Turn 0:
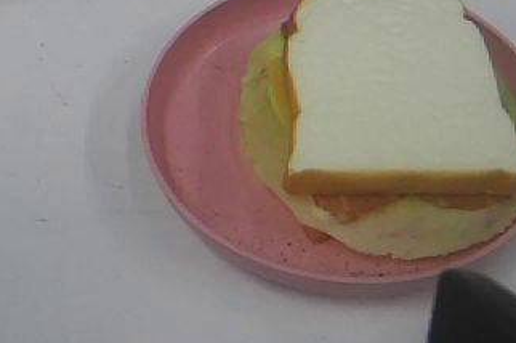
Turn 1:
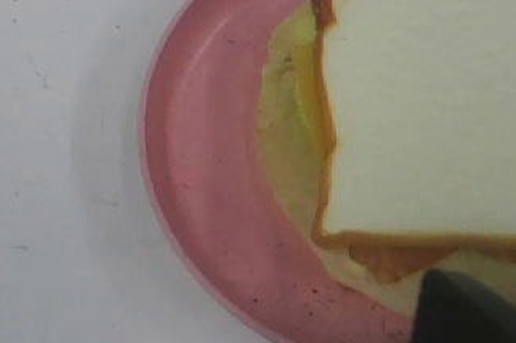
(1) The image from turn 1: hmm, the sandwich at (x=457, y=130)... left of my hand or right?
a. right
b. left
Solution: a.
